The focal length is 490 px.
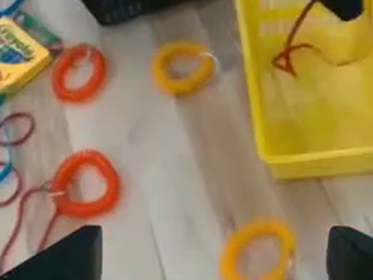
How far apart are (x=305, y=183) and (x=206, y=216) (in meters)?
0.073

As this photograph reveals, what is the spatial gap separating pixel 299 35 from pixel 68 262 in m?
0.353

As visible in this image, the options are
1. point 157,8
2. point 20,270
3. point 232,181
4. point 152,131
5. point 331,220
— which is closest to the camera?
point 20,270

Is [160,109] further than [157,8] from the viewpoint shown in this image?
No

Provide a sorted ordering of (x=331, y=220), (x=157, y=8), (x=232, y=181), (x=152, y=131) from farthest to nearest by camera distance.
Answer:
(x=157, y=8)
(x=152, y=131)
(x=232, y=181)
(x=331, y=220)

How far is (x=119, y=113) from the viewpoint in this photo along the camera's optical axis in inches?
15.43

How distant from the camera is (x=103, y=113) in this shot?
39.4 cm

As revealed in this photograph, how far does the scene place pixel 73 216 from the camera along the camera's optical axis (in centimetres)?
34.9

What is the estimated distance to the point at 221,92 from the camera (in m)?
0.390

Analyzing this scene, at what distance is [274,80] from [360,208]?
0.118 meters

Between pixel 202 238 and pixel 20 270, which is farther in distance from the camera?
pixel 202 238

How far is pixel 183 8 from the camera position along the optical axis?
0.441 meters

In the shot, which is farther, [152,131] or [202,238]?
[152,131]

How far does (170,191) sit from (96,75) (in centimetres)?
12.2

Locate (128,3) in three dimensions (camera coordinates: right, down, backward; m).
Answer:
(-0.049, -0.114, -0.415)

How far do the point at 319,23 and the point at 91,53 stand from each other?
19.0 centimetres

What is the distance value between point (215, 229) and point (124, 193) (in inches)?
2.86

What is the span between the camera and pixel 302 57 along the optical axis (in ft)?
1.292

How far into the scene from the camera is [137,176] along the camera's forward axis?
14.24 inches

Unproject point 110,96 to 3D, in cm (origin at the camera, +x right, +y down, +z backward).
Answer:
(-6.3, -3.5, -40.1)

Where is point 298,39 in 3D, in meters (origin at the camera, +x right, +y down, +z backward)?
(0.090, -0.080, -0.401)

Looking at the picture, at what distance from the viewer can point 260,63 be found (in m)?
0.395

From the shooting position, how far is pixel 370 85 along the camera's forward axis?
0.374 m
